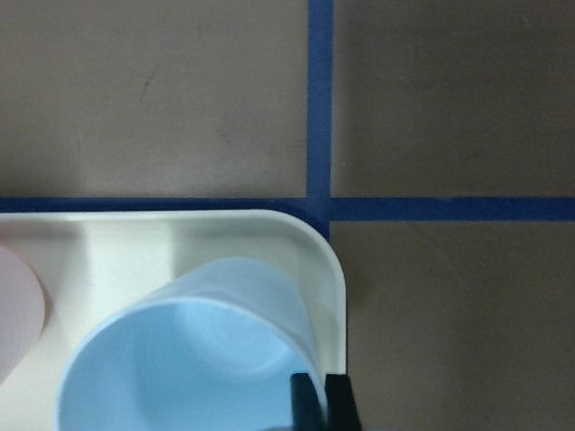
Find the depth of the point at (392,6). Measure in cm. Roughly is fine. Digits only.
20
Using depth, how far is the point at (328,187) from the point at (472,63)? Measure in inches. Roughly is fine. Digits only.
3
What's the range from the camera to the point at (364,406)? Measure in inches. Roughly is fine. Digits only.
9
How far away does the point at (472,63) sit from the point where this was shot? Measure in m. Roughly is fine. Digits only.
0.21
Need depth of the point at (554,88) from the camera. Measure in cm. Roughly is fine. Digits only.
21
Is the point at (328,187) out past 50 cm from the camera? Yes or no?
no
